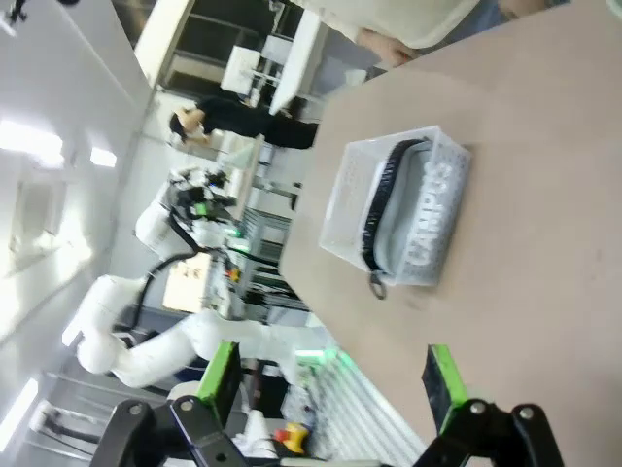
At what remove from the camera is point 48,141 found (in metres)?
2.102

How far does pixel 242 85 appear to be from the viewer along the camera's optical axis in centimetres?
513.6

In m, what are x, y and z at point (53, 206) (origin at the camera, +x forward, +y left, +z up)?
(2.602, 2.360, 0.318)

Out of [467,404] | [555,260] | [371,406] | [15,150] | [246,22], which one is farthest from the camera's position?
[246,22]

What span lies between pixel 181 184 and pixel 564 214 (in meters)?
0.867

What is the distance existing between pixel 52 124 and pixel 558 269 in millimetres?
3058

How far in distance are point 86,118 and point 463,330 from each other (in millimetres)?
3556

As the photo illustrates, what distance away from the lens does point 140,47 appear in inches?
176.54

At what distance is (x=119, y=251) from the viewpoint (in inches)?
195.52

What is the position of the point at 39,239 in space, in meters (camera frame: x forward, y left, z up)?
(2.447, 2.404, 0.014)

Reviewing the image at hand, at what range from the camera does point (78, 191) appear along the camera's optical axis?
3.144 meters

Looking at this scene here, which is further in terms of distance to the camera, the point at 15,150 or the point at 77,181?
the point at 77,181

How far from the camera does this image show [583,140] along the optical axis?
0.908 feet

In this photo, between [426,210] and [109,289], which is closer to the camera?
[426,210]

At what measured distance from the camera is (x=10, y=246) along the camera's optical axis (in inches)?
75.73

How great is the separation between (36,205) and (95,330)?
227.0 centimetres

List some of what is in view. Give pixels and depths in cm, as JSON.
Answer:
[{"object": "white perforated basket", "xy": [342, 216], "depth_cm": 68.9}]

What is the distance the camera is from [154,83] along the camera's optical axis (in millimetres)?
4753
